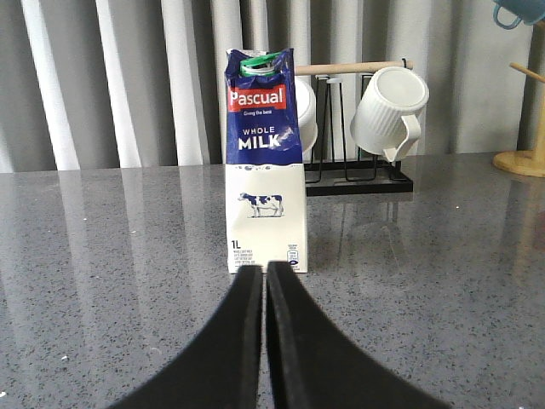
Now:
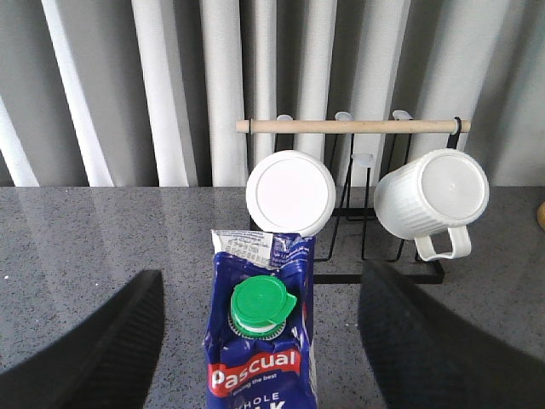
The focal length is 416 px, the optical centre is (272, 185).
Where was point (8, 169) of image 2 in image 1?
[53, 155]
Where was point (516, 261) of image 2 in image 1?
[474, 182]
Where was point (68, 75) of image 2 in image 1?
[113, 68]
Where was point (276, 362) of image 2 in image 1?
[270, 100]
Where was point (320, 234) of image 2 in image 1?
[312, 177]
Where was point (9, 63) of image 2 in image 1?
[69, 63]
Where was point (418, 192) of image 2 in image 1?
[376, 92]
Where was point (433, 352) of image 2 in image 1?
on the gripper
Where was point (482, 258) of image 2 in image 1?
[446, 183]
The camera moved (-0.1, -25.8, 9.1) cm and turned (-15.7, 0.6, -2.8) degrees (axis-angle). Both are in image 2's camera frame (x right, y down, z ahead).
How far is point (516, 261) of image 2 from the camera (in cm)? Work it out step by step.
Same point in image 1: (474, 182)
Lens distortion: small
Without the rotation = (474, 182) rotated by (15.7, -0.6, 2.8) degrees = (479, 76)
Shift in y = 76 - 261 = -185 px
Pixels from centre = 76 - 185 = -109 px
Depth = (focal length * move down - pixels from centre * move ahead) / shift = (416 * (-25.8) - (-109) * 9.1) / (-185) = (-10732.8 - (-991.9)) / (-185) = -9740.9 / (-185) = 52.7 cm
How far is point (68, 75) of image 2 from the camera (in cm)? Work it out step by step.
Same point in image 1: (113, 68)
Lens distortion: small
Without the rotation = (113, 68) rotated by (15.7, -0.6, 2.8) degrees = (96, -79)
Shift in y = -79 - 75 = -154 px
Pixels from centre = -79 - 185 = -264 px
Depth = (focal length * move down - pixels from centre * move ahead) / shift = (416 * (-25.8) - (-264) * 9.1) / (-154) = (-10732.8 - (-2402.4)) / (-154) = -8330.4 / (-154) = 54.1 cm
